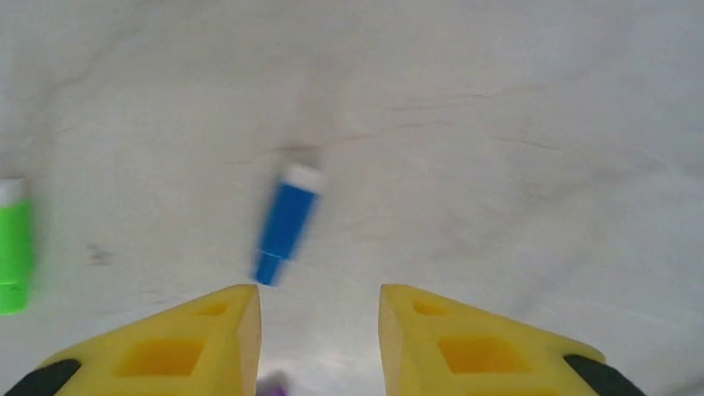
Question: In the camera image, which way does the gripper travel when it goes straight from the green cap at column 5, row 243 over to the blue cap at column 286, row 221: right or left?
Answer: right

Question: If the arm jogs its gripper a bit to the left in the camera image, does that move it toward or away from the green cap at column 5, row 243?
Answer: toward

